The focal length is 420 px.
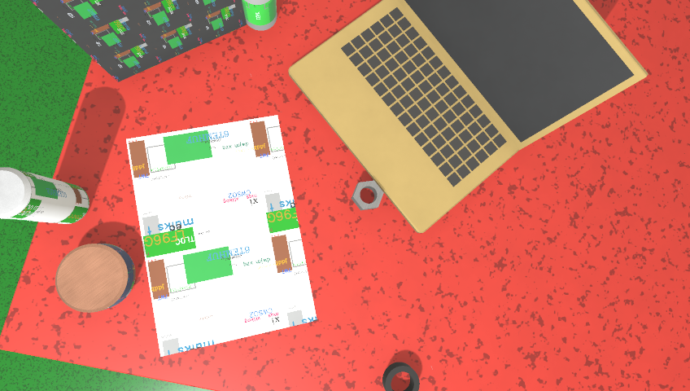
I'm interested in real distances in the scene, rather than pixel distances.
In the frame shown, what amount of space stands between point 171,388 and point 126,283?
0.752 m

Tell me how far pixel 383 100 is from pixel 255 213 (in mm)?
246

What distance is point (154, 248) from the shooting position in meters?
0.566

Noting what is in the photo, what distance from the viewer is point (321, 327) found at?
58.2 centimetres

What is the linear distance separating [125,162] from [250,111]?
18.3 centimetres

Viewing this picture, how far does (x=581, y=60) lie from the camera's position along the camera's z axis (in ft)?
1.687

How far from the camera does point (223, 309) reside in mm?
568

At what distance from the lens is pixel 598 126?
2.197 ft

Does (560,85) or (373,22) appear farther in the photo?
(373,22)

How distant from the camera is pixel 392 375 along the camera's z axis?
56.8cm

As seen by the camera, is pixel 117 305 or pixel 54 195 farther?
pixel 117 305

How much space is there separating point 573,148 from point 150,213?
63.8cm

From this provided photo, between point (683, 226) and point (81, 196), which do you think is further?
point (683, 226)

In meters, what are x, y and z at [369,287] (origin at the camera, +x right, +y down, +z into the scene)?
(0.034, 0.130, 0.596)

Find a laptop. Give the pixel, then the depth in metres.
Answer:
(459, 89), 0.633 metres

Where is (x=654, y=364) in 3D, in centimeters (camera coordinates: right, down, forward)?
(47.0, 25.6, 63.6)

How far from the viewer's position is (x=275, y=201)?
0.593m

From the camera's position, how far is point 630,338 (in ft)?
2.086

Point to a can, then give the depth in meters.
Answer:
(94, 277), 0.521 meters
